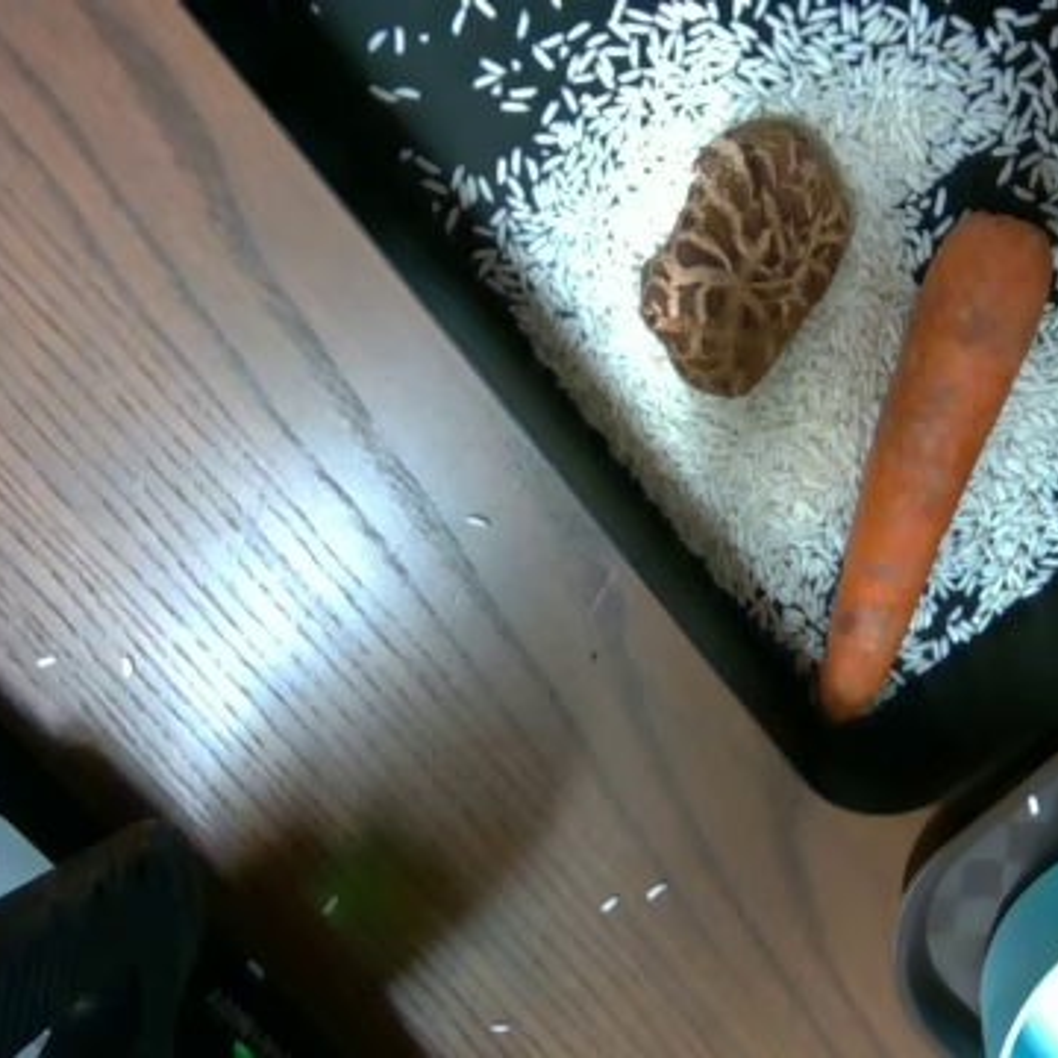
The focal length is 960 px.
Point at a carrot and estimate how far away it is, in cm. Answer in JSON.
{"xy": [991, 265], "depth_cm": 21.5}
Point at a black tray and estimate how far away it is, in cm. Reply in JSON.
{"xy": [985, 715], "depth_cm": 24.9}
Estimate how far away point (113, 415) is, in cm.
25.0
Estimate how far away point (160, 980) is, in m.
0.088
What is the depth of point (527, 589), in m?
0.262
